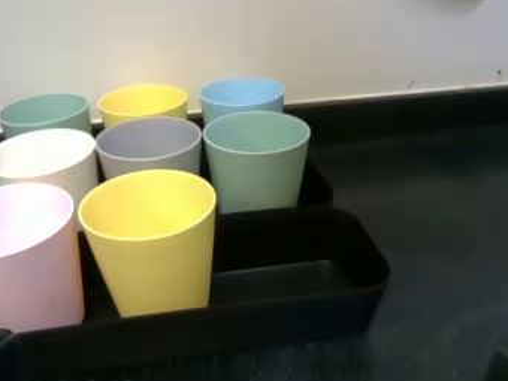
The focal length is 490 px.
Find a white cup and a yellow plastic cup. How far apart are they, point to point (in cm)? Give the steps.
White cup: pixel (47, 157), depth ≈ 34.9 cm
Yellow plastic cup: pixel (145, 212), depth ≈ 29.6 cm
Gap across the image ≈ 9.0 cm
Depth gap = 34.9 - 29.6 = 5.3 cm
Distance = √(gap across the image² + depth gap²) = √(9.0² + 5.3²) = 10.4 cm
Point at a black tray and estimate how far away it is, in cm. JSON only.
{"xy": [302, 269], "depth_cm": 33.8}
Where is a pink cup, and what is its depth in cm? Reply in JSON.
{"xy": [0, 239], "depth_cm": 27.9}
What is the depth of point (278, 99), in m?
0.389
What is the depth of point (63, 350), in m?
0.261
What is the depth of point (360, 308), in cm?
27.2
